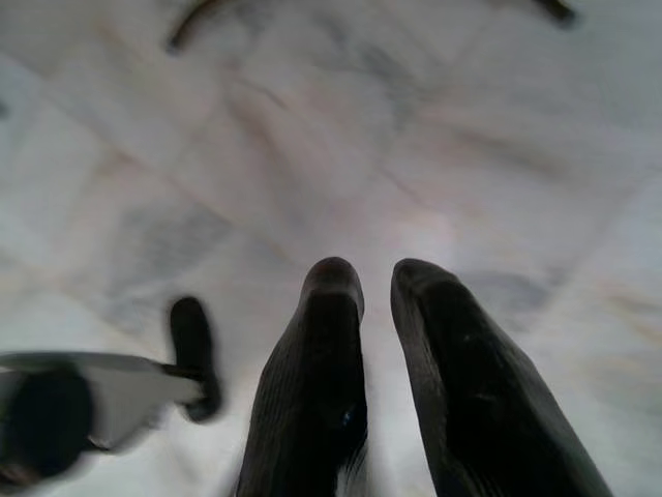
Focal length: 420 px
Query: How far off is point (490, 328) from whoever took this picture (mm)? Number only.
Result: 67
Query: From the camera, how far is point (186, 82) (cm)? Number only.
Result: 77.2
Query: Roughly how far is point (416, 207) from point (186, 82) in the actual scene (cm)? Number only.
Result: 48.6
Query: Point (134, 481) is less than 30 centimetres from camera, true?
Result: no
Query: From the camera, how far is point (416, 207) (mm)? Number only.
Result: 632
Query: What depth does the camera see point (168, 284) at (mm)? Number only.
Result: 664
